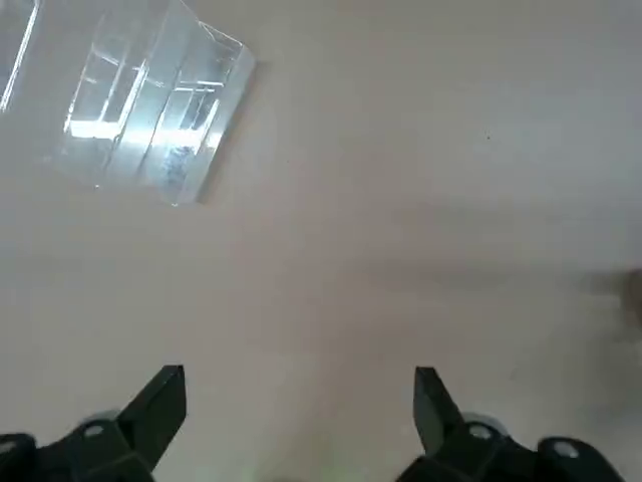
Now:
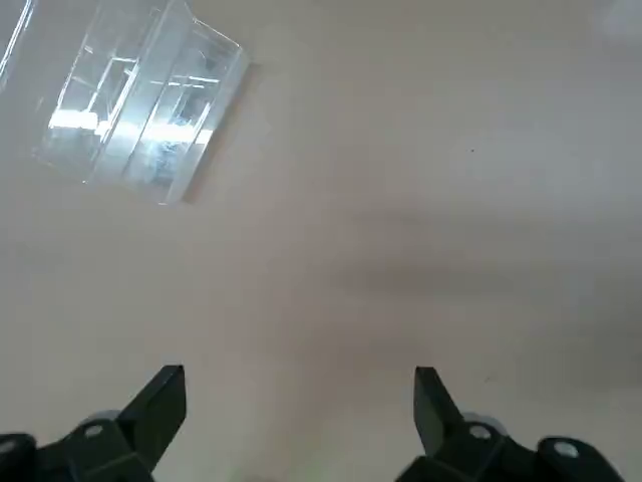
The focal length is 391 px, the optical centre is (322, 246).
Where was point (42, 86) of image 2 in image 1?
[55, 96]
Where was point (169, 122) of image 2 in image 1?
[178, 124]
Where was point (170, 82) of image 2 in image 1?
[176, 87]
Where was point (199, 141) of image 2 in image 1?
[209, 142]
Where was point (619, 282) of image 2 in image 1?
out of view
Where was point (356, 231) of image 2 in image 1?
[369, 228]
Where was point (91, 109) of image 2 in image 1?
[104, 118]
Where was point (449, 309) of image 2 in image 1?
[469, 306]
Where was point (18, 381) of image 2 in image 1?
[44, 383]
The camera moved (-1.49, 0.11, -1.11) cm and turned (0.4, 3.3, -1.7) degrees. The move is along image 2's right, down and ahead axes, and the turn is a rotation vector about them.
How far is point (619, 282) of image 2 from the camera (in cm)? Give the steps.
In image 1: out of view, so can't triangulate
Depth by eye ≈ 66.2 cm
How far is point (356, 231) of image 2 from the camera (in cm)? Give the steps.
In image 1: (369, 228)
Lens distortion: small
Corrected for the turn = (369, 228) rotated by (-0.4, -3.3, 1.7) degrees = (347, 232)
Disparity in x = 347 - 356 = -9 px, too small to triangulate
Depth by eye ≈ 62.3 cm
